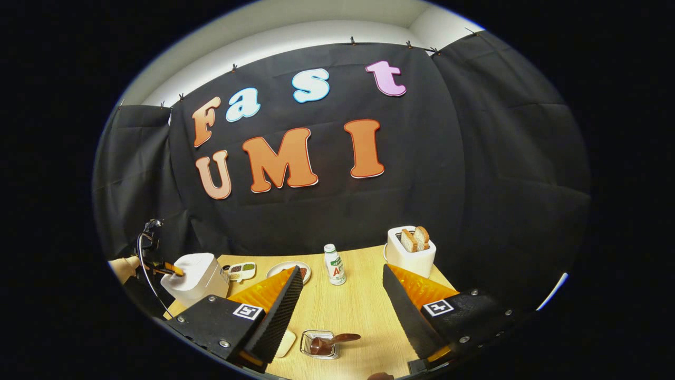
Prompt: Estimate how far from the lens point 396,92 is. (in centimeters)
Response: About 67.1 cm.

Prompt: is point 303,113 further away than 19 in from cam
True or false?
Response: True.

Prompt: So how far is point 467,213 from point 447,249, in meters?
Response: About 0.308 m.

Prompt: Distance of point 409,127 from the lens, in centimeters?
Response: About 71.9 cm.

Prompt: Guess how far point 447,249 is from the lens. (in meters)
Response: About 0.846 m.

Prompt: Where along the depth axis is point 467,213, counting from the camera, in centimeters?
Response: About 72.3 cm.

